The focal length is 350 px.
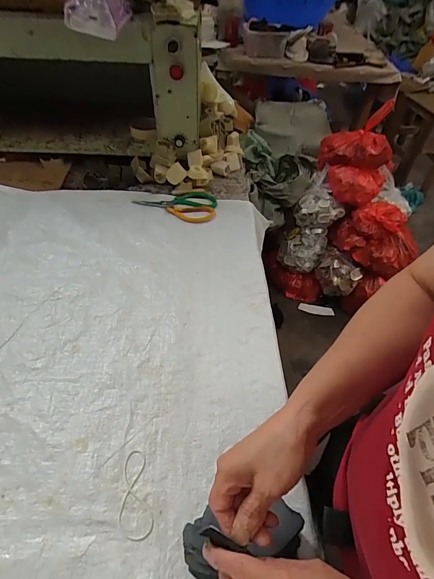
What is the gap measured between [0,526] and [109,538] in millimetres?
130

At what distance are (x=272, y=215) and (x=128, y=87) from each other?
2.708 ft

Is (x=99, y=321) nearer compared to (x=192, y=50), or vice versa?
(x=99, y=321)

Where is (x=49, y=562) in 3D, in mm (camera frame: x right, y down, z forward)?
(-188, 306, 388)

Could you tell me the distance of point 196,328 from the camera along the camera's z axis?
0.597m

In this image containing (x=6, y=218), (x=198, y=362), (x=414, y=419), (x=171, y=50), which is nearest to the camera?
(x=414, y=419)

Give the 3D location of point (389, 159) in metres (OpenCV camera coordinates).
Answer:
(0.714, -0.536, 1.431)

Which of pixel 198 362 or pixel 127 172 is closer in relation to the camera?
pixel 198 362

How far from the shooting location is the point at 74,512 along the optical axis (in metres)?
0.418

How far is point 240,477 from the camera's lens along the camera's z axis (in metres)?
0.286

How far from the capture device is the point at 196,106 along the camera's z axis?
2.603ft

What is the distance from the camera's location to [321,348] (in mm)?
1448

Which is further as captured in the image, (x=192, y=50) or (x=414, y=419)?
(x=192, y=50)

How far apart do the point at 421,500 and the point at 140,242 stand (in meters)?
0.635

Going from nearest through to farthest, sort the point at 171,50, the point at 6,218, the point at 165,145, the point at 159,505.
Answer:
the point at 159,505 → the point at 171,50 → the point at 6,218 → the point at 165,145

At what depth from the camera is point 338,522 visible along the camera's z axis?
0.329 m

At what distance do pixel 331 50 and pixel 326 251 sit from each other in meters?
1.048

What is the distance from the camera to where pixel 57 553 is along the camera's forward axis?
393 millimetres

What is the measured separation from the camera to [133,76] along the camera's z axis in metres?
0.748

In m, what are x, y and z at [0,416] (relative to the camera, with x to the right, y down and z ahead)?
(-0.305, 0.179, 0.487)

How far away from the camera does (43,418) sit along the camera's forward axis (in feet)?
1.601

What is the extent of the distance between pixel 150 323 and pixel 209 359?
0.122 meters

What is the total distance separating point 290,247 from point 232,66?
0.839 metres
